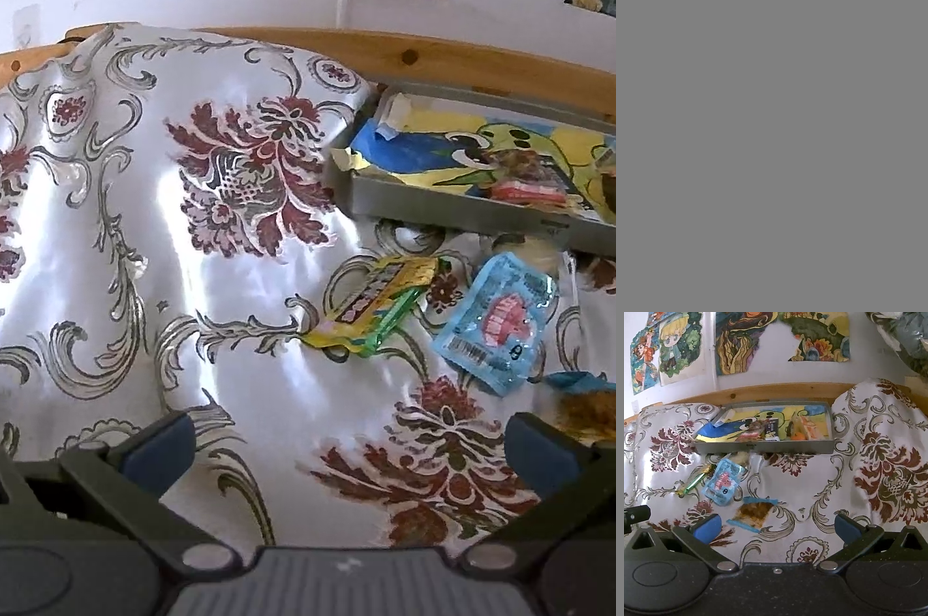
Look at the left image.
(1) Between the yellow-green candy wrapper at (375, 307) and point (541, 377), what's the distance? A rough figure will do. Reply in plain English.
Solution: The distance from the yellow-green candy wrapper at (375, 307) to point (541, 377) is 12 centimeters.
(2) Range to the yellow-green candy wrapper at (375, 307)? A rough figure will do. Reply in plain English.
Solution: From the lens, the yellow-green candy wrapper at (375, 307) is about 32 centimeters away.
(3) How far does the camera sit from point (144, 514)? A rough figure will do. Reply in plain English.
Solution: The depth of point (144, 514) is 7 centimeters.
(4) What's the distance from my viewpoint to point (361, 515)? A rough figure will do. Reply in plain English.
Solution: The camera is separated from point (361, 515) by 21 centimeters.
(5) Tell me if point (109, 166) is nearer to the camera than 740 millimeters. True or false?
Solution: True.
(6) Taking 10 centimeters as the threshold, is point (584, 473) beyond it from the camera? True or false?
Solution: False.
